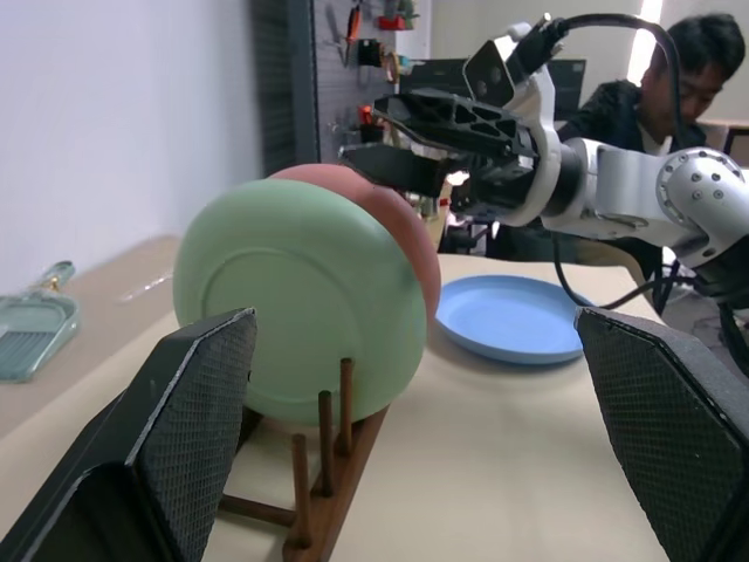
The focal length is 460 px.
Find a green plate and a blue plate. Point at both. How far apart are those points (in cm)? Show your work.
Green plate: pixel (284, 248), depth ≈ 27.9 cm
Blue plate: pixel (508, 319), depth ≈ 55.3 cm
Gap in the image plane ≈ 22.2 cm
Depth gap = 55.3 - 27.9 = 27.4 cm
Straight-line distance = √(gap in the image plane² + depth gap²) = √(22.2² + 27.4²) = 35.3 cm
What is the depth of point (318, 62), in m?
1.06
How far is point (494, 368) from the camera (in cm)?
46.0
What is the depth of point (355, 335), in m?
0.29
